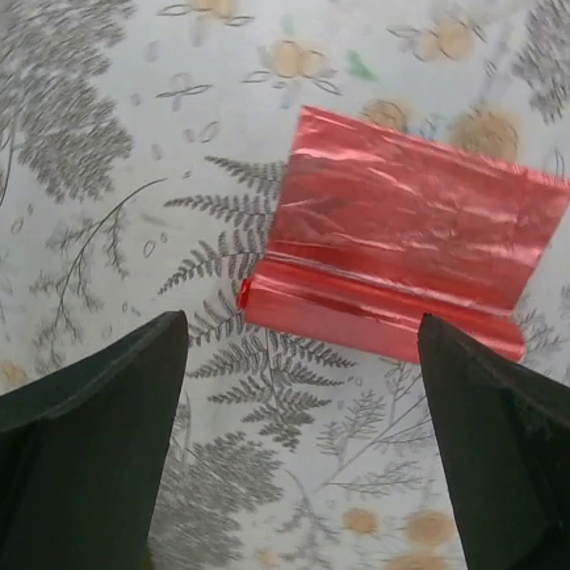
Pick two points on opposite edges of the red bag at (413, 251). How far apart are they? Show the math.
Physical size ≈ 11.2 cm
Edge pixels: (276, 213), (525, 283)
Apparent size = √((525 − 276)² + (283 − 213)²) = 259 px
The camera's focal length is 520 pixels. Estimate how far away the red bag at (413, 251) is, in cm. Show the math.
Depth = focal length × physical size ÷ apparent size = 520 × 11.2 ÷ 259 = 22.5 cm
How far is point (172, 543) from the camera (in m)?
0.310
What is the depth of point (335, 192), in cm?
21.1
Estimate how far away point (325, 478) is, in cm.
27.9
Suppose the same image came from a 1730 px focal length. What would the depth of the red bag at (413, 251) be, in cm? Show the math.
Depth = focal length × physical size ÷ apparent size = 1730 × 11.2 ÷ 259 = 74.8 cm
